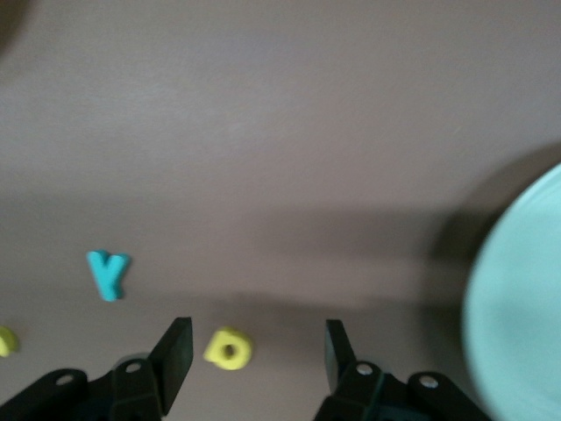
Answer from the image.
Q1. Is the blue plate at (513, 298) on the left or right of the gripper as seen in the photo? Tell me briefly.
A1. With the gripper as reference, the blue plate at (513, 298) sits to the right.

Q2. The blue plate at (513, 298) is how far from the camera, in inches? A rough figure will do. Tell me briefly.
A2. The z-distance from the camera to the blue plate at (513, 298) is 8in.

